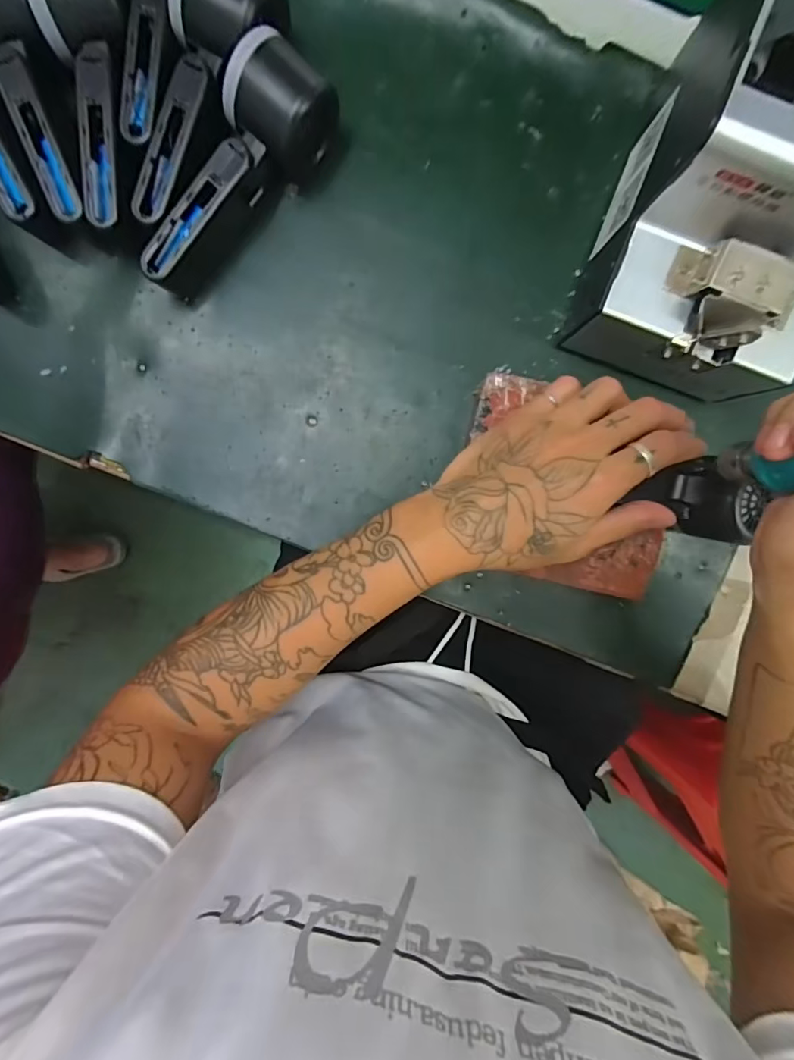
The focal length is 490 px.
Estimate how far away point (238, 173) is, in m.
0.307
